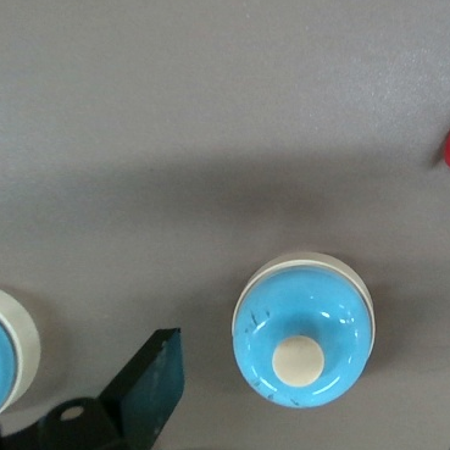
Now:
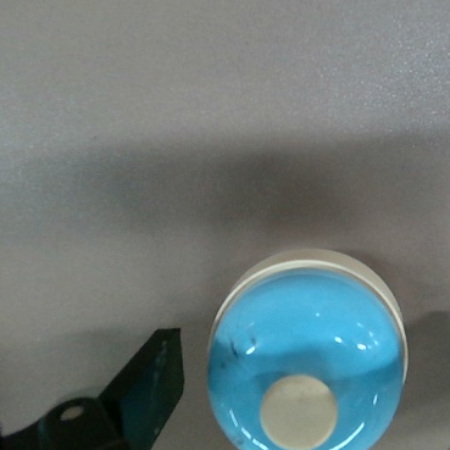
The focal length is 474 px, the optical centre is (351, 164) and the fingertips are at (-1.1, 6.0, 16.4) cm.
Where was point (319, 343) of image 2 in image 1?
[312, 316]
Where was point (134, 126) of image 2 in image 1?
[178, 149]
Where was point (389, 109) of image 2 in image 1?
[365, 152]
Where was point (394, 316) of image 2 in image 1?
[366, 301]
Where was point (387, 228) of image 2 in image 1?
[361, 237]
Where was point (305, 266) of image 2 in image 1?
[303, 264]
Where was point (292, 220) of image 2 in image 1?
[293, 230]
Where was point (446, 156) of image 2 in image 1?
[405, 187]
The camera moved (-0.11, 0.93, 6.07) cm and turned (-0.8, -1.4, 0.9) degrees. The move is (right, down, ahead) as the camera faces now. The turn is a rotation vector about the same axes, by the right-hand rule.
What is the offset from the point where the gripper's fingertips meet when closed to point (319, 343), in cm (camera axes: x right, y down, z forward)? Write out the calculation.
In image 1: (312, 316)
Lens distortion: small
With the camera's turn undone = (312, 316) rotated by (0.8, 1.4, -0.9) degrees = (326, 309)
Disparity in y = 309 - 343 = -34 px
Pixels from centre = 309 - 164 = 145 px
Depth = (focal length × move down - pixels from centre × move ahead) / disparity = (474 × 0.93 - 145 × 6.07) / (-34) = (440.82 - 880.15) / (-34) = -439.33 / (-34) = 12.9 cm
Right of the camera = (x - centre x) × depth / focal length = (319 - 351) × 12.9 / 474 = -0.9 cm
Down from the camera = (y - centre y) × depth / focal length = (343 - 164) × 12.9 / 474 = 4.9 cm
Offset = (right, down, depth) - fingertips = (-0.9, 4.9, 12.9) - (-1.1, 6.0, 16.4) = (0.2, -1.1, -3.5) cm
Between the fingers? maybe
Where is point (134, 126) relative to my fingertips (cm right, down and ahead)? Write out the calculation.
In image 1: (178, 149)
Lens distortion: small
With the camera's turn undone = (178, 149) rotated by (0.8, 1.4, -0.9) degrees = (191, 145)
Disparity in x = 191 - 134 = 57 px
Pixels from centre = 191 - 351 = -160 px
Depth = (focal length × move right - pixels from centre × move ahead) / disparity = (474 × (-0.11) - (-160) × 6.07) / 57 = (-52.14 - (-971.2)) / 57 = 919.06 / 57 = 16.1 cm
Right of the camera = (x - centre x) × depth / focal length = (134 - 351) × 16.1 / 474 = -7.4 cm
Down from the camera = (y - centre y) × depth / focal length = (126 - 164) × 16.1 / 474 = -1.3 cm
Offset = (right, down, depth) - fingertips = (-7.4, -1.3, 16.1) - (-1.1, 6.0, 16.4) = (-6.3, -7.3, -0.3) cm
Between the fingers? no
